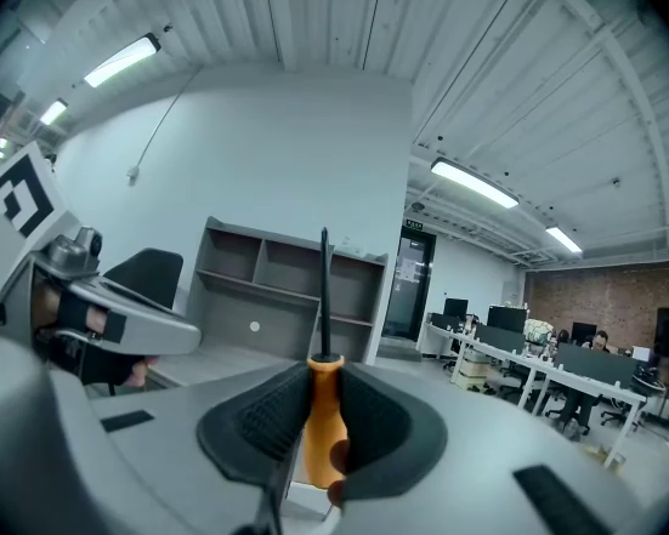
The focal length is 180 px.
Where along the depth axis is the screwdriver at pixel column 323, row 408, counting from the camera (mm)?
97 mm or so.
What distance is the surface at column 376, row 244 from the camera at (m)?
Roughly 0.923 m from the viewpoint.
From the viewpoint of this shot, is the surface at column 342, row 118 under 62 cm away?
no
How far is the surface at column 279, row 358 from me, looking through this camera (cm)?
Looks like 81.1 cm.
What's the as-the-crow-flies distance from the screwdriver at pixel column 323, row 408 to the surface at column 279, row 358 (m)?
Looks like 0.839 m.
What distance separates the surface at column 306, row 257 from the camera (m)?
0.901 m or so.
